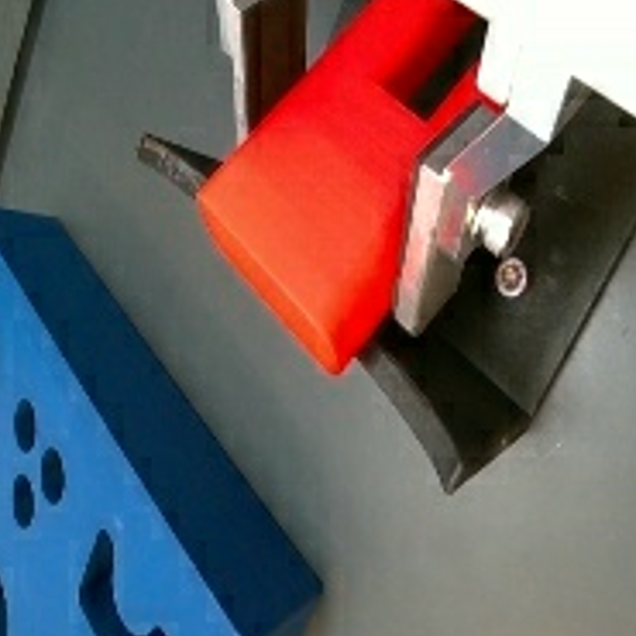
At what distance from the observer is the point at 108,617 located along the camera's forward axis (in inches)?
8.79

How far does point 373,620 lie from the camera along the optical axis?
0.670 ft

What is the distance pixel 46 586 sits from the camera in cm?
23.3

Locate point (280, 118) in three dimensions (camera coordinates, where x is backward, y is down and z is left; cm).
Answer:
(-14.7, -4.1, 1.0)

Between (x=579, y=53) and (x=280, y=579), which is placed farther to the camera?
(x=280, y=579)

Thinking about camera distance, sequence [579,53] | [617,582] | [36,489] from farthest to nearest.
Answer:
[36,489] → [617,582] → [579,53]

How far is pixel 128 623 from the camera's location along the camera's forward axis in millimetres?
204

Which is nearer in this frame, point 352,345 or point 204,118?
point 352,345

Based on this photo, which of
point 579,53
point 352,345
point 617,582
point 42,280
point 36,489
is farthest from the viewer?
point 42,280

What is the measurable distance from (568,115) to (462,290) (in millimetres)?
84

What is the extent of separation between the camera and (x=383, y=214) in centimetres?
13.2

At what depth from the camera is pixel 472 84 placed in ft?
0.495

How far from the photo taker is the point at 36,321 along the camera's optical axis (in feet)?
0.785

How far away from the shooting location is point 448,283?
0.437 feet

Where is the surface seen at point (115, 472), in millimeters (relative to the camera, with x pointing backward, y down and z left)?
(-209, 46, 80)

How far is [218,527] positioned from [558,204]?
147mm

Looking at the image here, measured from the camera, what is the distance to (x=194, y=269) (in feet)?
0.837

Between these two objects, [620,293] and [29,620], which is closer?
[620,293]

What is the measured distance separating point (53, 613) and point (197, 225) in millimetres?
145

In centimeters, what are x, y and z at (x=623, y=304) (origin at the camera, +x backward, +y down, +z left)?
(-16.1, -0.3, -9.1)

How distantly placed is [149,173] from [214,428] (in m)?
0.104

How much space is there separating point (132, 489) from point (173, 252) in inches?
3.72

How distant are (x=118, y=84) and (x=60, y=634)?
0.206m
